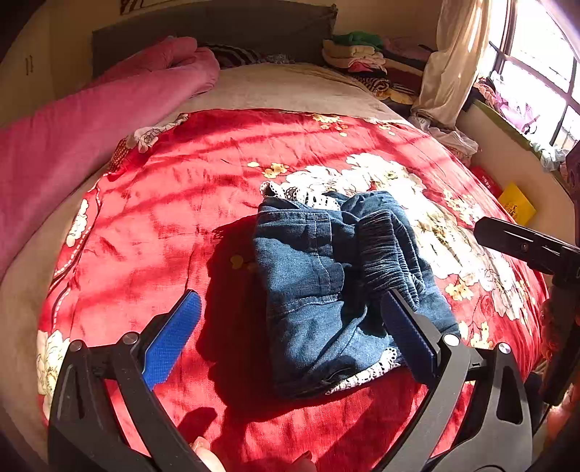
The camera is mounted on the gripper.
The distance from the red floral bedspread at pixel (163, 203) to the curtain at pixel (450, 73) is 74.9 inches.
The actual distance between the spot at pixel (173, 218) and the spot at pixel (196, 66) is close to 29.6 inches.
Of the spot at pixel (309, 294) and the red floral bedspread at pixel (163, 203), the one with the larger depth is the red floral bedspread at pixel (163, 203).
